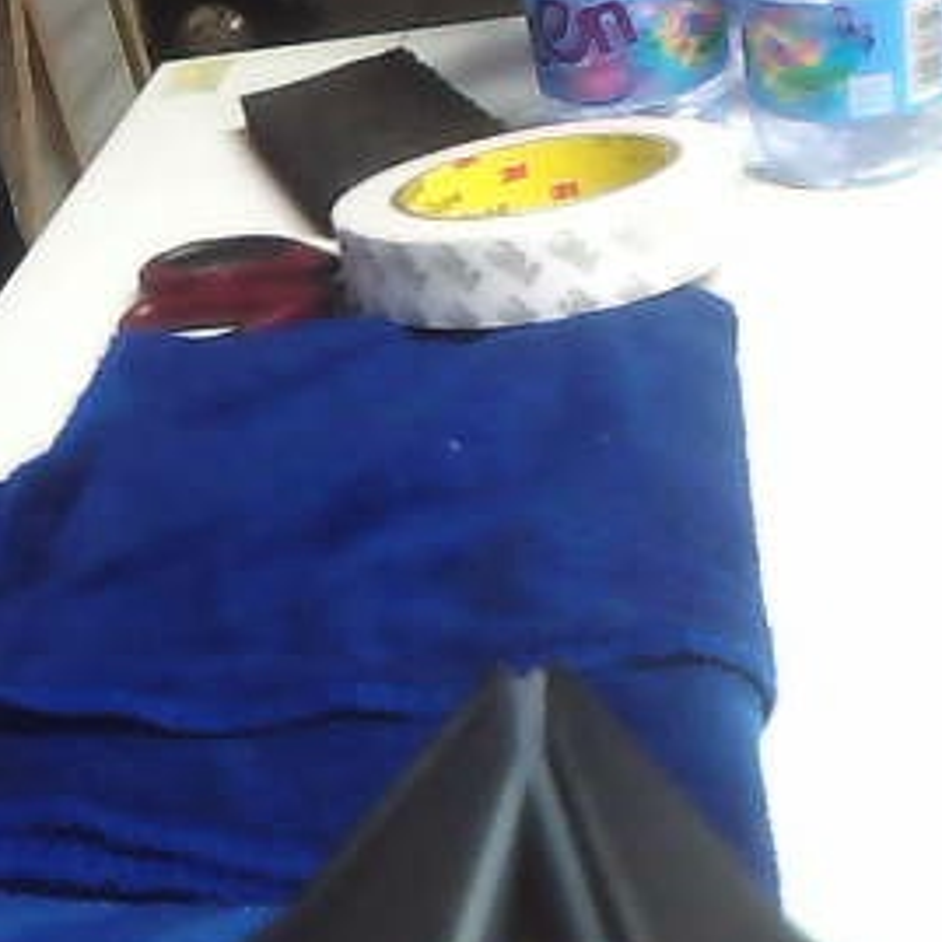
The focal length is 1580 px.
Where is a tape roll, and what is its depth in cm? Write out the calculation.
Location: (579, 215)
Edge pixels: (345, 261), (734, 188)
Size in pixels = sqrt((734 - 345)^2 + (261 - 188)^2) = 396 px
Actual size ≈ 10.9 cm
Depth = focal length * actual size / size in pixels = 1580 * 10.9 / 396 = 43.5 cm
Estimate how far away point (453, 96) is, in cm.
57.4
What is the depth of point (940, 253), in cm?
44.7
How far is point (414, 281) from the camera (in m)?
0.424
